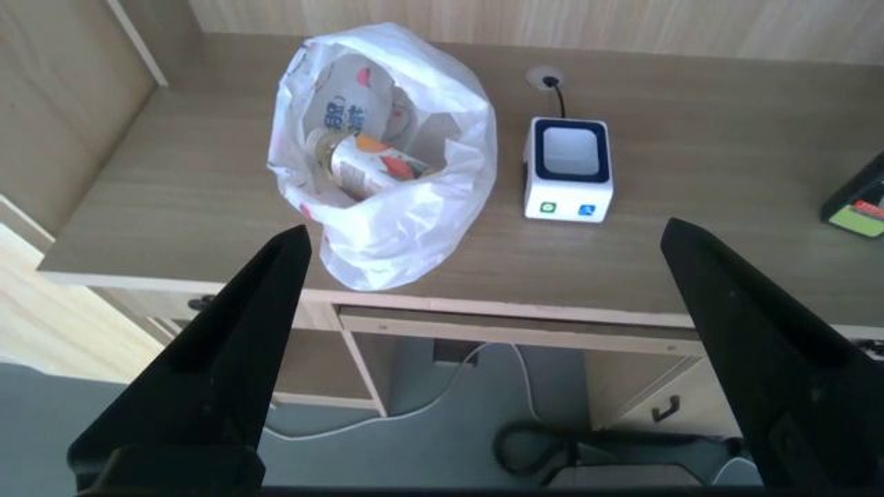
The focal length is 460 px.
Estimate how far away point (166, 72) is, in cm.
68.5
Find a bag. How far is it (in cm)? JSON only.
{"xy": [369, 82], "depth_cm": 60.5}
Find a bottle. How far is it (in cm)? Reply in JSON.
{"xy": [366, 166], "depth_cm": 52.1}
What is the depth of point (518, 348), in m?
1.214
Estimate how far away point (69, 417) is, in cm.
112.3
